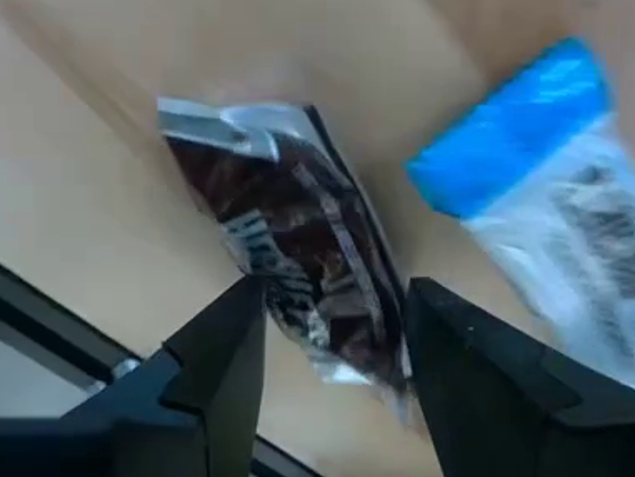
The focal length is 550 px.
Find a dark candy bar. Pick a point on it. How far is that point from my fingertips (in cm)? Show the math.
Where the fingertips would meet: at (349, 307), depth ≈ 10.9 cm
Dark candy bar: at (309, 259), depth ≈ 10.1 cm
Forward = object depth − fingertip depth = 10.1 − 10.9 = -0.8 cm
Right of the fingertips ≈ -0.8 cm
Down from the fingertips ≈ -1.0 cm
Straight-line distance = √(forward² + right² + down²) = √((-0.8)² + (-0.8)² + (-1.0)²) = 1.5 cm
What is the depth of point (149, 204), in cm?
10.4
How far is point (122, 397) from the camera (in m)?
0.063
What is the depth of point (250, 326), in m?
0.086
